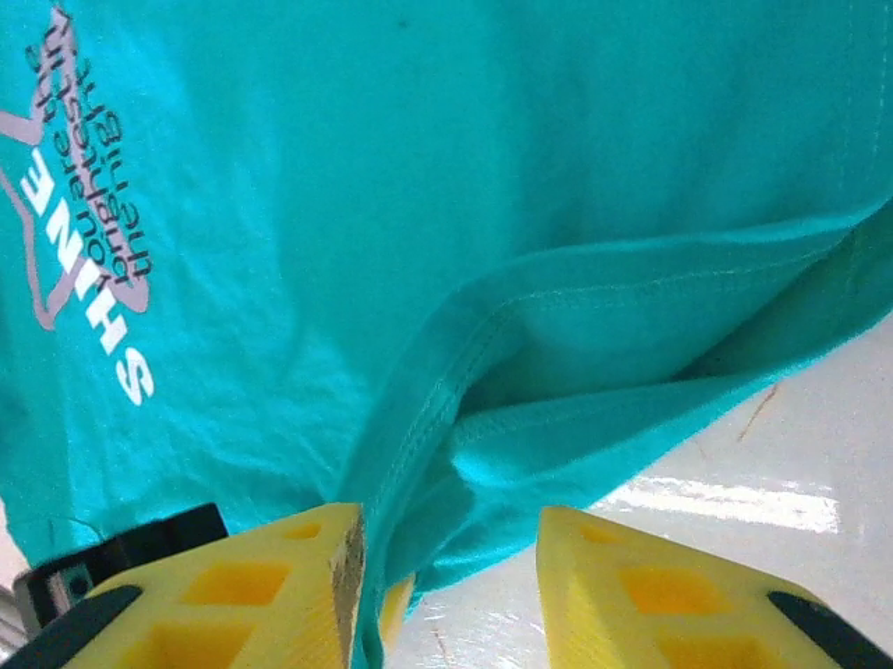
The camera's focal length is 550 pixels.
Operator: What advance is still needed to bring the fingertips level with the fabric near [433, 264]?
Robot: 9.0cm in the pointing direction.
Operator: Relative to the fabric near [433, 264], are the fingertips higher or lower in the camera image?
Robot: In the camera image, the fingertips appear lower than the fabric near [433, 264].
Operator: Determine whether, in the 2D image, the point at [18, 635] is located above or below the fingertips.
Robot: The point at [18, 635] appears below the fingertips in the 2D image.
